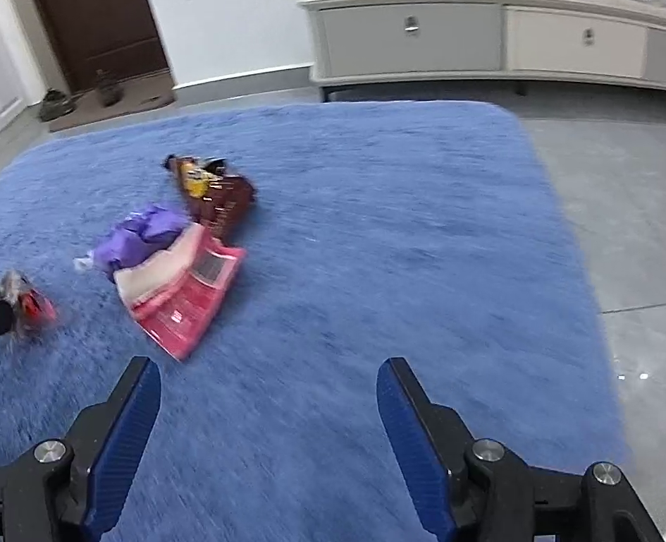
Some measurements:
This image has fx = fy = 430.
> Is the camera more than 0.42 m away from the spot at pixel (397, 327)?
no
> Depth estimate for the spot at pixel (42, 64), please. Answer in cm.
187.3 cm
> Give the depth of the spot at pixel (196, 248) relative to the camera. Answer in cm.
22.7 cm
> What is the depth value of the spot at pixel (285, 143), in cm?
34.5 cm
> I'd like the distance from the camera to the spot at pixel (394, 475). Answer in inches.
6.3 in
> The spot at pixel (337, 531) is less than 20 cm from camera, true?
yes
